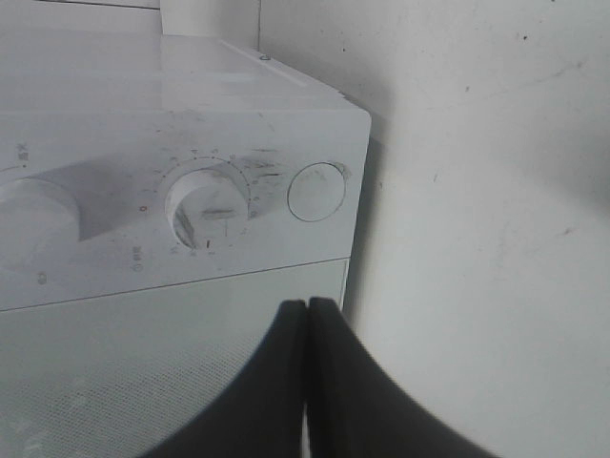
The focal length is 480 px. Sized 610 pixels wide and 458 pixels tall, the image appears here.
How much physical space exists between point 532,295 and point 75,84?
0.235 m

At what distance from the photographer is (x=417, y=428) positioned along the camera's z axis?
2.59 inches

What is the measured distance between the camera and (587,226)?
0.169 meters

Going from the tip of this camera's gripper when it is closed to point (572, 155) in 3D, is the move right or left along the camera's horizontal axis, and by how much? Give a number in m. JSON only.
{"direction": "right", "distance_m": 0.095}

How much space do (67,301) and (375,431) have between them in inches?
8.29

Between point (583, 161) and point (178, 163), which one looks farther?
point (178, 163)

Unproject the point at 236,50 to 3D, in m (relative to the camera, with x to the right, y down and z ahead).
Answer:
(-0.063, -0.147, 0.440)

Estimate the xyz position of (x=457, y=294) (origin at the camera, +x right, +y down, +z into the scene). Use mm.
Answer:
(74, 41, 233)

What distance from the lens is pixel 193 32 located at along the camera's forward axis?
73.1cm

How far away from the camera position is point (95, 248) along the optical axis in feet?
0.745

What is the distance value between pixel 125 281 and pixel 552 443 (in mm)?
202

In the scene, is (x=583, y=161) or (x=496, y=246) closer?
(x=583, y=161)

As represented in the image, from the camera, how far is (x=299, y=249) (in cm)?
27.7

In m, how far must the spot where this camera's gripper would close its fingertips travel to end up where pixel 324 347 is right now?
0.030

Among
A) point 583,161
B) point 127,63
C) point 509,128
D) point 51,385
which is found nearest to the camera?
point 583,161

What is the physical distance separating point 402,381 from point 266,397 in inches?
8.98

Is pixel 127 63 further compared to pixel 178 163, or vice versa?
pixel 127 63

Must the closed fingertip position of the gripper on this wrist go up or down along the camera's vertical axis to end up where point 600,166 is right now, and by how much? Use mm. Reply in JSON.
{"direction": "up", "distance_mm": 46}

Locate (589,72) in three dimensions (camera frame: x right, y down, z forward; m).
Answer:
(0.097, -0.047, 0.164)

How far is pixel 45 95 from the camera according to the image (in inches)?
8.57

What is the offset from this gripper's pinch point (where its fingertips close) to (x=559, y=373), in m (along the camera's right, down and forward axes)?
(0.097, 0.031, 0.063)

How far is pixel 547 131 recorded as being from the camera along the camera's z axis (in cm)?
18.1

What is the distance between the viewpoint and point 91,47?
1.161 feet

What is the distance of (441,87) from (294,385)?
7.53 inches

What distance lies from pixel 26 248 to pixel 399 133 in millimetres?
191

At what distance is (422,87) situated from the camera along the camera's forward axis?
0.248 meters

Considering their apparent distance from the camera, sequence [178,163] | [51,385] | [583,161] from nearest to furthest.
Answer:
1. [583,161]
2. [178,163]
3. [51,385]
